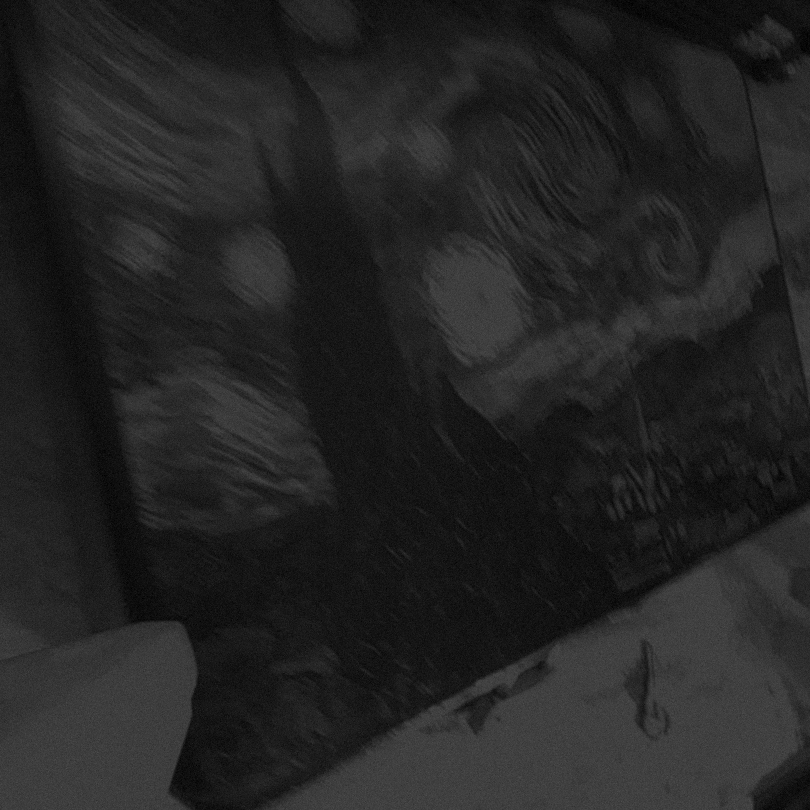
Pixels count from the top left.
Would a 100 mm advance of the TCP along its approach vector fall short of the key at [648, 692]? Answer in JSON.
{"value": true}
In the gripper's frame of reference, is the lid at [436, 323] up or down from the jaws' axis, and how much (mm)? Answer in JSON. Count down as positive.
{"down_mm": -22}
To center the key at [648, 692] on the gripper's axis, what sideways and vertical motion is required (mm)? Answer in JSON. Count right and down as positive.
{"right_mm": 70, "down_mm": 183}
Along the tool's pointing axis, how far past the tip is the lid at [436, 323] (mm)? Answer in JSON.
{"value_mm": 79}
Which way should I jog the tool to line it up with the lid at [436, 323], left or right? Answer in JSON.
{"value": "left"}
